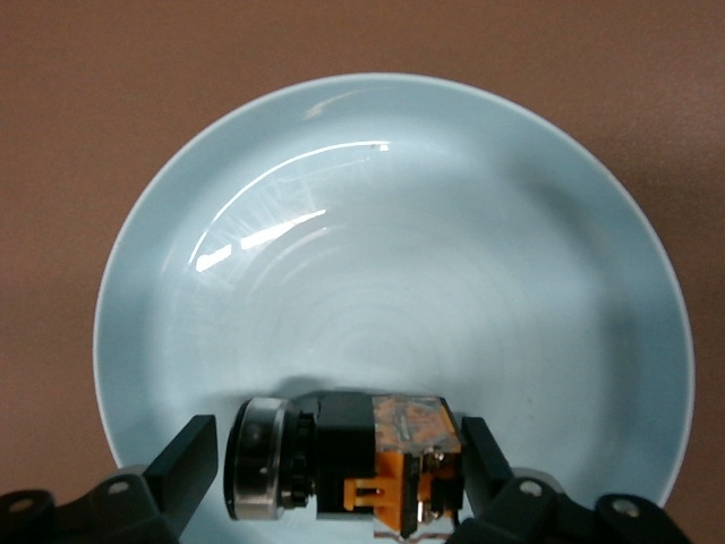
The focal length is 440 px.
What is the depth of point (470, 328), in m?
0.14
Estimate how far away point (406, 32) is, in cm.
14.0
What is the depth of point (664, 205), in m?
0.14
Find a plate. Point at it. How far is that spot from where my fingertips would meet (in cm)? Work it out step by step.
Where the fingertips would meet: pixel (338, 442), depth ≈ 16.4 cm
Plate: pixel (366, 231), depth ≈ 14.4 cm
Forward = object depth - fingertip depth = 14.4 - 16.4 = -2.0 cm
Right of the fingertips ≈ 1.0 cm
Down from the fingertips ≈ -7.7 cm
Straight-line distance = sqrt(forward^2 + right^2 + down^2) = sqrt((-2.0)^2 + 1.0^2 + (-7.7)^2) = 8.0 cm
